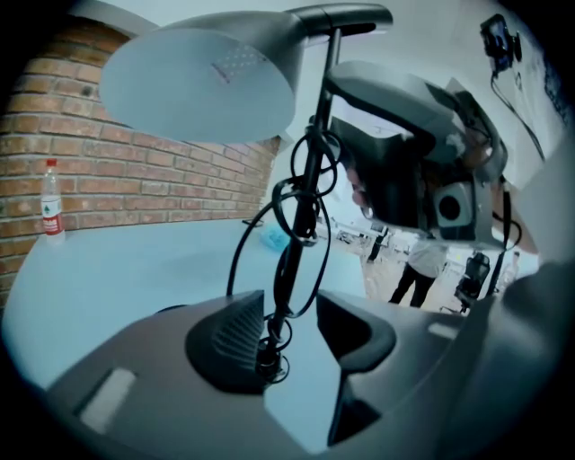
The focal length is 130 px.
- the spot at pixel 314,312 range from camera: 0.282 meters
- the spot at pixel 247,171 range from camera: 0.831 meters
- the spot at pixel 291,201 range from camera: 1.107 meters
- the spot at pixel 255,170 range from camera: 0.897 meters
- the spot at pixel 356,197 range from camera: 0.113 meters
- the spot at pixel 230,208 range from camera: 0.815 meters
